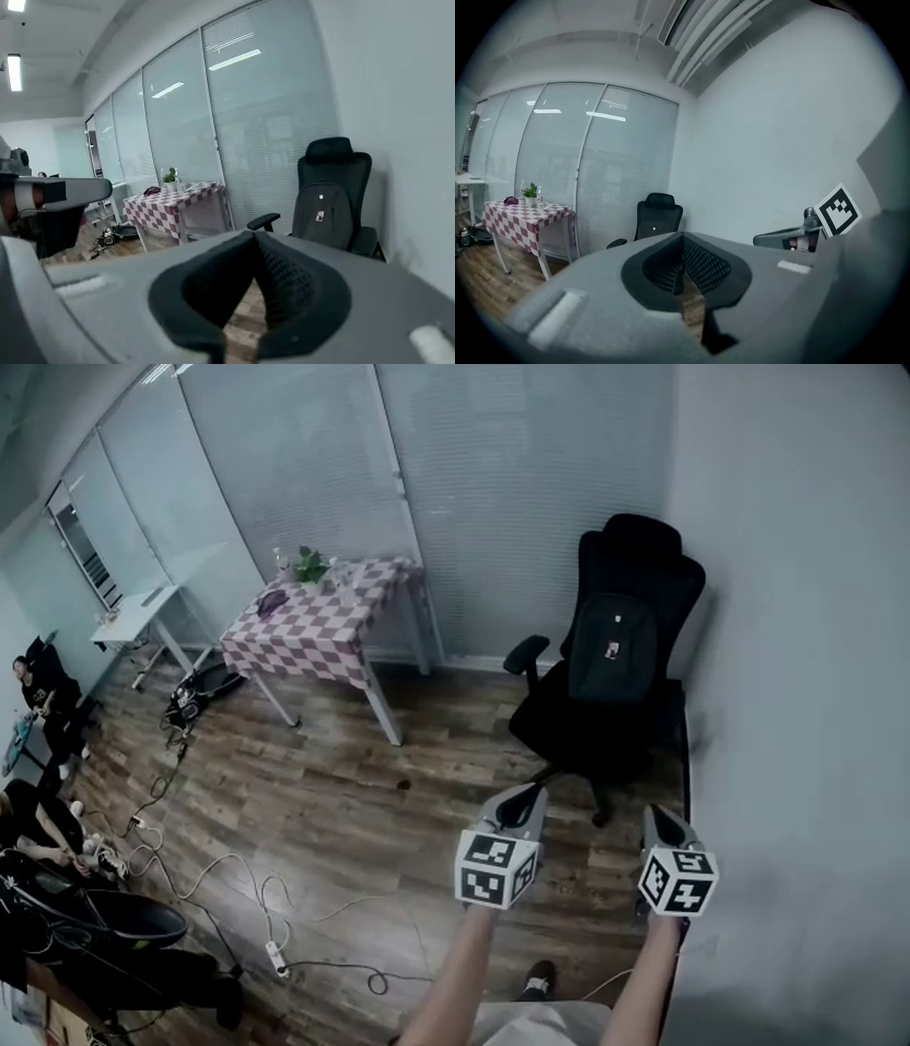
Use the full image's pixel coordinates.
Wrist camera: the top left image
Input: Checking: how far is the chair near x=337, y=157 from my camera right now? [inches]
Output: 37.2 in
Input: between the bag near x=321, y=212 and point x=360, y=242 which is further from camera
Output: the bag near x=321, y=212
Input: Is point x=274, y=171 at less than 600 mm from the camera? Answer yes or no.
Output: no
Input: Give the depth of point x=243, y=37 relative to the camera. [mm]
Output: 1133 mm
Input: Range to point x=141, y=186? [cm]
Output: 257.7 cm
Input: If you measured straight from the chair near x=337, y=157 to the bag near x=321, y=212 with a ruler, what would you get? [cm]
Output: 38.7 cm
